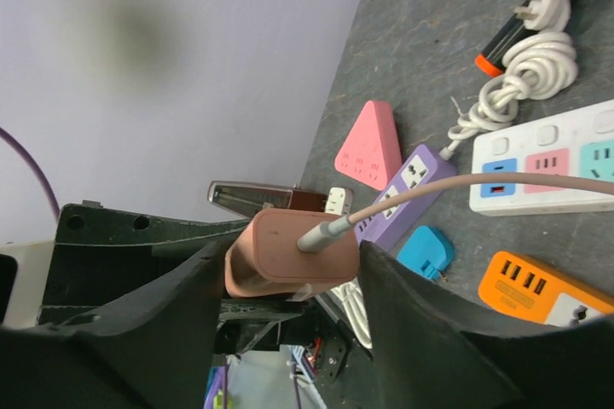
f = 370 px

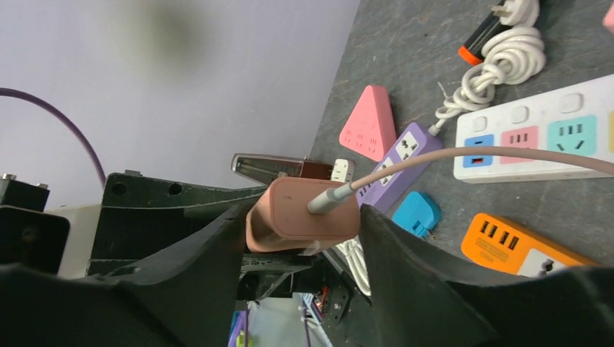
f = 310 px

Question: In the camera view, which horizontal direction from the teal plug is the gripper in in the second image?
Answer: left

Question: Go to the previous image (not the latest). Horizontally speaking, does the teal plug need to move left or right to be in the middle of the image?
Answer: left

